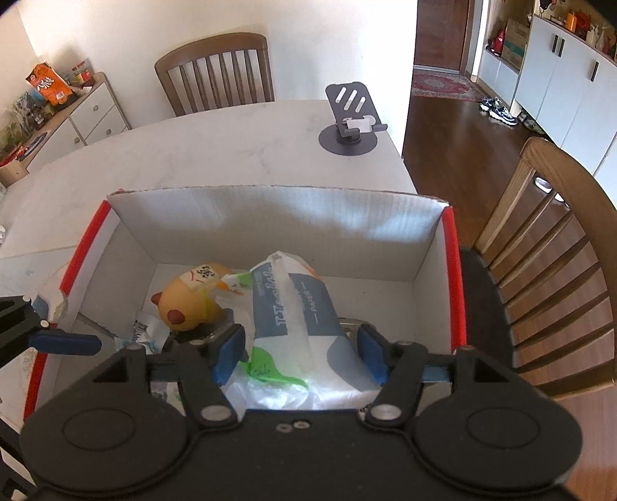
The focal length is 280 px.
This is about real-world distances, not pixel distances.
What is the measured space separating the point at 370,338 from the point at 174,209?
18.5 centimetres

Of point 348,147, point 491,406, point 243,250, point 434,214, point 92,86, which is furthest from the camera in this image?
point 92,86

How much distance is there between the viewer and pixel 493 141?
151.4 centimetres

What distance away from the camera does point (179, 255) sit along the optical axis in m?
0.28

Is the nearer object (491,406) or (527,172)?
(491,406)

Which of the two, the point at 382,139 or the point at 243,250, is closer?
the point at 243,250

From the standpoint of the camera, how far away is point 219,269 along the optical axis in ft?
0.75

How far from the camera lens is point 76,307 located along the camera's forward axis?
0.590 ft

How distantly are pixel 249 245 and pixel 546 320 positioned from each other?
119.8 centimetres

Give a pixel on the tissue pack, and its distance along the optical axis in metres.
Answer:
(293, 319), 0.110 metres

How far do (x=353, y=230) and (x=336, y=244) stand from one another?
0.073 feet

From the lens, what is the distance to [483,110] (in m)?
1.72

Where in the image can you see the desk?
[216,153]

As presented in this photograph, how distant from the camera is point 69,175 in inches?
18.04

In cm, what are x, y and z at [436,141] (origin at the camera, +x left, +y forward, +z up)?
(-83.0, 152.0, 75.4)

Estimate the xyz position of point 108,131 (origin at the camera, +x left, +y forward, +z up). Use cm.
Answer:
(84.0, 94.8, 57.5)

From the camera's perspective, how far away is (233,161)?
1.255ft

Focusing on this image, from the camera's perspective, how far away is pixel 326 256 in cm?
24.5

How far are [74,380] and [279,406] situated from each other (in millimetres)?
203

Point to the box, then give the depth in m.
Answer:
[277, 216], 0.210 m
